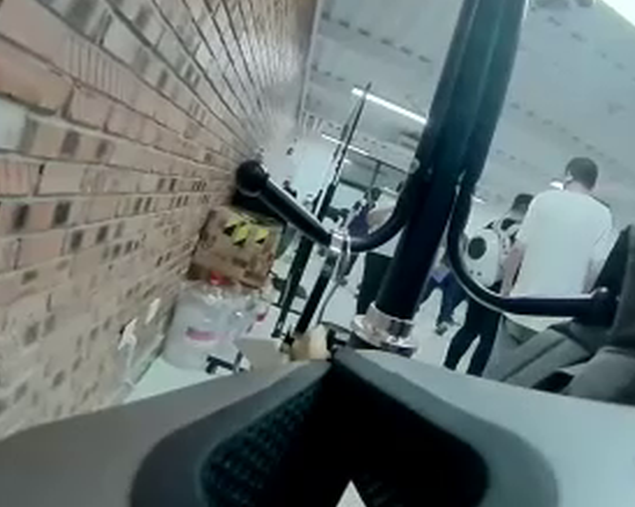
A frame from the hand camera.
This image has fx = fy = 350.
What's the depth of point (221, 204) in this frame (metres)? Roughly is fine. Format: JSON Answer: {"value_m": 1.95}
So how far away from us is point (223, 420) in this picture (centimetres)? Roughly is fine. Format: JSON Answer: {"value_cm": 8}
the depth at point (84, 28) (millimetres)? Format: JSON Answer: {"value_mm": 356}
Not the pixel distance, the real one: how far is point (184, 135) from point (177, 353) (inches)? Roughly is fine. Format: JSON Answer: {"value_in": 48}
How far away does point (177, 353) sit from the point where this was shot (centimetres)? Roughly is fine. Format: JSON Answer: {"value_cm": 174}
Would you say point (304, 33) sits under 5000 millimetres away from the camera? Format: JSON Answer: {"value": true}
